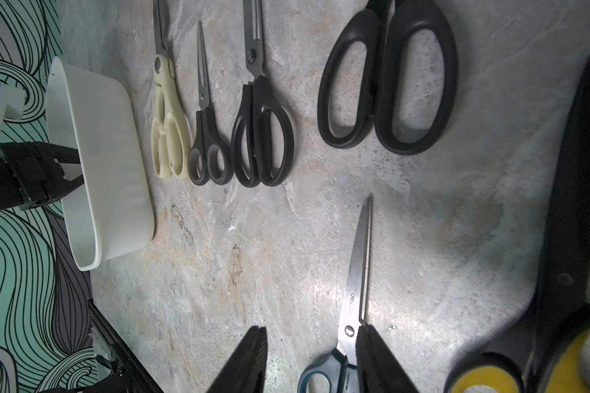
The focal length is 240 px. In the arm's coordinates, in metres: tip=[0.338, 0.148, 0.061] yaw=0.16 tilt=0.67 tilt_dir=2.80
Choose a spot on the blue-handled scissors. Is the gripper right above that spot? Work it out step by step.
Blue-handled scissors: pixel (337, 366)
Where the gripper would land: (362, 281)
Error right in the image: about -0.014 m
Error up in the image: about -0.060 m
Image right, in the arm's axes = (cos(yaw), sin(yaw)) = (cos(0.16), sin(0.16)) = (0.987, 0.159)
Image up, in the arm's axes = (-sin(yaw), cos(yaw)) = (-0.159, 0.987)
Move = error right * image right + error up * image up = -0.014 * (0.987, 0.159) + (-0.060) * (-0.159, 0.987) = (-0.004, -0.061) m
Goal = tip + move = (0.338, 0.148) + (-0.004, -0.061) = (0.334, 0.087) m
Distance to move = sqrt((-0.004)^2 + (-0.061)^2) = 0.061 m
Lined up (within 0.02 m)? 0.061 >= 0.02, so no
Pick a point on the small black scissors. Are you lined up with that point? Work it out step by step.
Small black scissors: pixel (418, 14)
Where the gripper would land: (362, 281)
Error right in the image: about 0.022 m
Error up in the image: about 0.126 m
Image right, in the arm's axes = (cos(yaw), sin(yaw)) = (cos(0.16), sin(0.16)) = (0.987, 0.159)
Image up, in the arm's axes = (-sin(yaw), cos(yaw)) = (-0.159, 0.987)
Move = error right * image right + error up * image up = 0.022 * (0.987, 0.159) + 0.126 * (-0.159, 0.987) = (0.002, 0.128) m
Goal = tip + move = (0.338, 0.148) + (0.002, 0.128) = (0.340, 0.276) m
Distance to move = sqrt(0.002^2 + 0.128^2) = 0.128 m
Lined up (within 0.02 m)? 0.128 >= 0.02, so no
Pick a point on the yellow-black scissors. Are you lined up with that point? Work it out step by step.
Yellow-black scissors: pixel (526, 364)
Where the gripper would land: (362, 281)
Error right in the image: about 0.074 m
Error up in the image: about -0.013 m
Image right, in the arm's axes = (cos(yaw), sin(yaw)) = (cos(0.16), sin(0.16)) = (0.987, 0.159)
Image up, in the arm's axes = (-sin(yaw), cos(yaw)) = (-0.159, 0.987)
Move = error right * image right + error up * image up = 0.074 * (0.987, 0.159) + (-0.013) * (-0.159, 0.987) = (0.075, -0.001) m
Goal = tip + move = (0.338, 0.148) + (0.075, -0.001) = (0.413, 0.147) m
Distance to move = sqrt(0.075^2 + (-0.001)^2) = 0.075 m
Lined up (within 0.02 m)? 0.075 >= 0.02, so no
